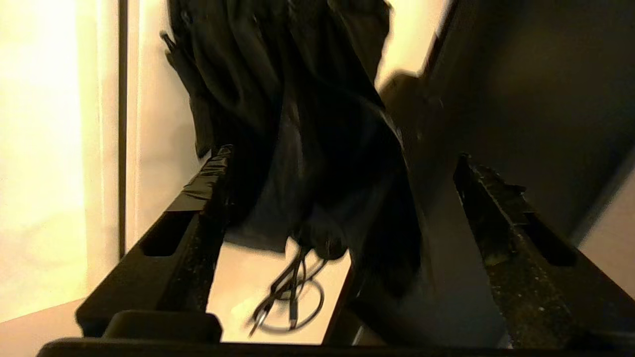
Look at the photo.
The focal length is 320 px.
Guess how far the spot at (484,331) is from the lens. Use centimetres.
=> around 46.0 centimetres
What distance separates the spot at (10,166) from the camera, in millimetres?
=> around 240 millimetres
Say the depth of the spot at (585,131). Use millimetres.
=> around 355 millimetres
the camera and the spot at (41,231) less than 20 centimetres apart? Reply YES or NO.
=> NO
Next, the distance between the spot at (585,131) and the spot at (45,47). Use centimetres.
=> around 50.9 centimetres
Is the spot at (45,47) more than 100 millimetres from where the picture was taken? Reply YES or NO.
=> YES
